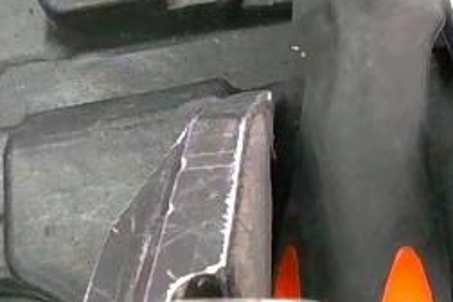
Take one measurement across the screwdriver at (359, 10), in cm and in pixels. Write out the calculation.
True span ≈ 2.0 cm
Edge pixels: (294, 12), (443, 9)
Span in pixels = √((443 − 294)² + (12 − 9)²) = 149 px
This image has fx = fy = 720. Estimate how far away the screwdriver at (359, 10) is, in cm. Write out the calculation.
Distance = focal length × true span ÷ span in pixels = 720 × 2.0 ÷ 149 = 9.7 cm
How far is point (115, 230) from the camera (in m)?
0.068
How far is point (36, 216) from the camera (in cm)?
10.3
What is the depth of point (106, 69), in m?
0.131
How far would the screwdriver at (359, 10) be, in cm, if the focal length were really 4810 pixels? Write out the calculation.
Distance = focal length × true span ÷ span in pixels = 4810 × 2.0 ÷ 149 = 64.6 cm
